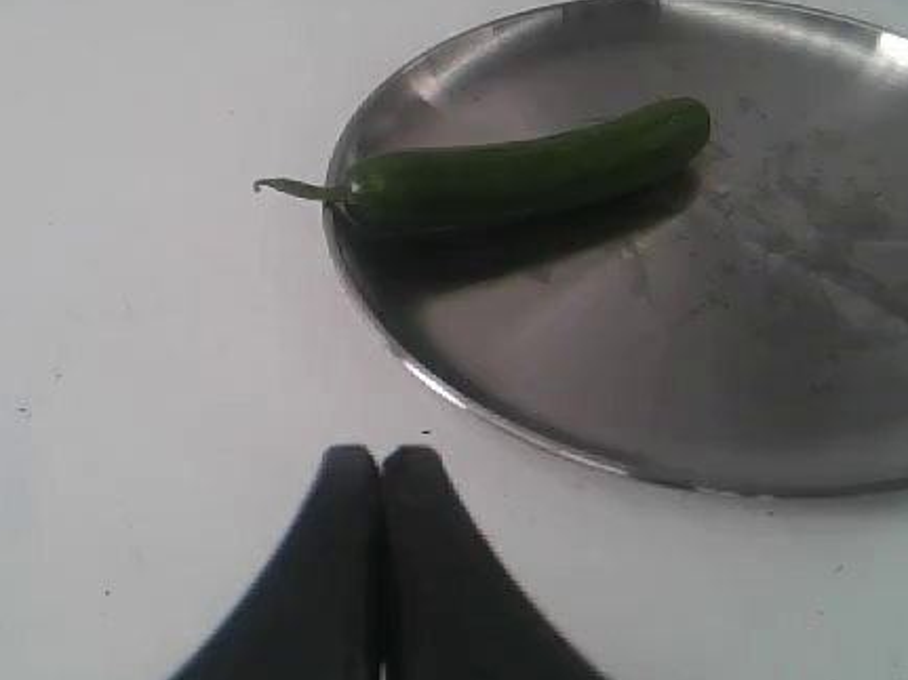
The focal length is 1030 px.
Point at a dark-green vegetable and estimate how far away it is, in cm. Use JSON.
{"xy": [527, 167], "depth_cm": 35.5}
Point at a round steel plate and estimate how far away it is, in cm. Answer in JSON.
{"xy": [873, 401], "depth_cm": 29.6}
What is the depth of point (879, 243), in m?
0.346
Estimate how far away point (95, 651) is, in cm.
25.3
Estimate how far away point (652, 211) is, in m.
0.370
